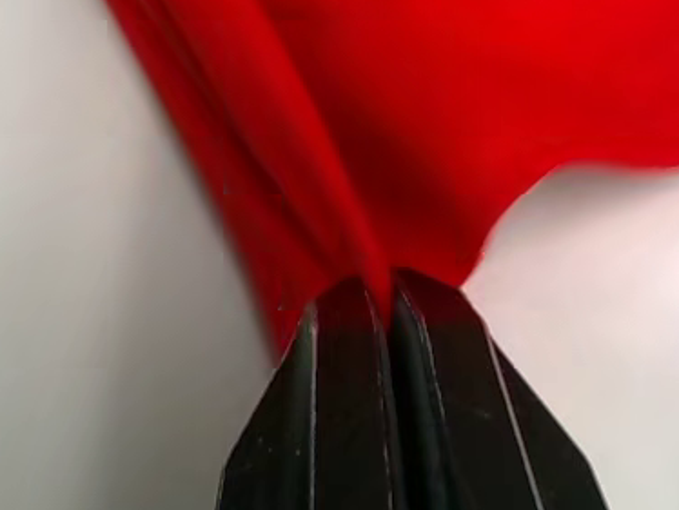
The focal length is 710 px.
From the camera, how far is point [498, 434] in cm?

about 6.4 cm

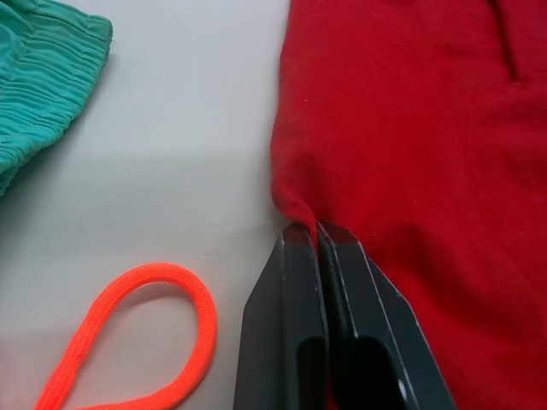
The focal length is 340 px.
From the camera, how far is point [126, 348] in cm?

about 8.6 cm

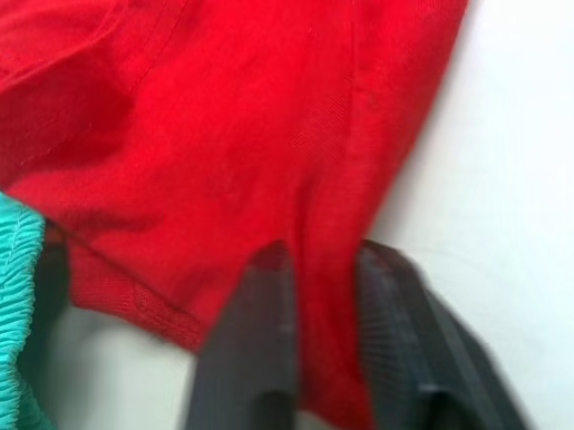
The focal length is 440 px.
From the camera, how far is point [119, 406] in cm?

about 11.3 cm

